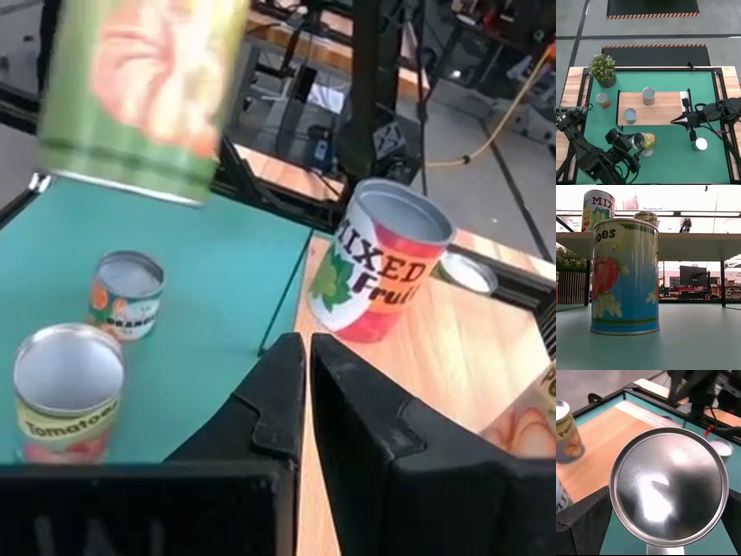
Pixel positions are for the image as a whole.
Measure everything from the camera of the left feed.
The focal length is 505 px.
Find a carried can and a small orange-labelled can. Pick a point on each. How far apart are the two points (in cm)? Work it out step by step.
Carried can: pixel (141, 93), depth ≈ 16.8 cm
Small orange-labelled can: pixel (125, 294), depth ≈ 41.5 cm
Offset in the image plane ≈ 10.7 cm
Depth offset = 41.5 − 16.8 = 24.7 cm
Total distance = √(offset in the image plane² + depth offset²) = √(10.7² + 24.7²) = 26.9 cm
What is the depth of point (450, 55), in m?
4.063
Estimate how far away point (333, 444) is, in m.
0.084
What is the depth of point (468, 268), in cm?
54.9
